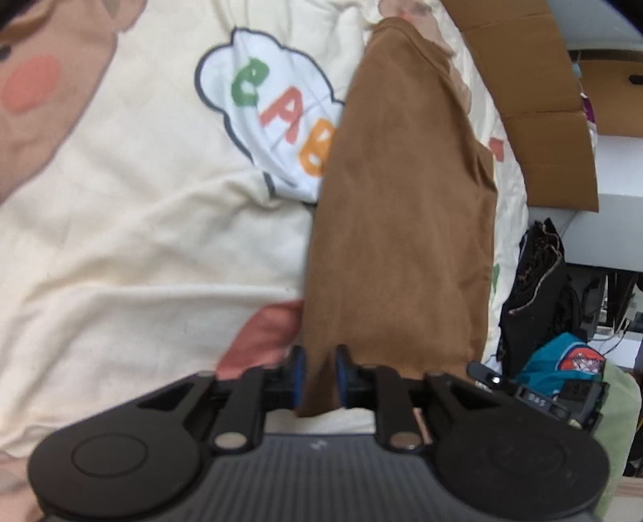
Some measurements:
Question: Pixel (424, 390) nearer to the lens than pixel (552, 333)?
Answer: yes

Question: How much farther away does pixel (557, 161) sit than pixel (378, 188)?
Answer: Relative to pixel (378, 188), pixel (557, 161) is further back by 23.7 cm.

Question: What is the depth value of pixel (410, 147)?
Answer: Pixel (410, 147) is at a depth of 22.6 cm.

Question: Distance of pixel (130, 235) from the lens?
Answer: In this image, the depth of pixel (130, 235) is roughly 11.3 cm.

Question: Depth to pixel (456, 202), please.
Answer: From the viewpoint of this photo, pixel (456, 202) is 27.9 cm away.

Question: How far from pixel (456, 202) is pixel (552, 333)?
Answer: Measured in 3D, the distance from pixel (552, 333) to pixel (456, 202) is 61.7 cm.

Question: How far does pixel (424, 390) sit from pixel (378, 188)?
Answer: Going straight from pixel (378, 188) to pixel (424, 390) covers 14.8 cm.

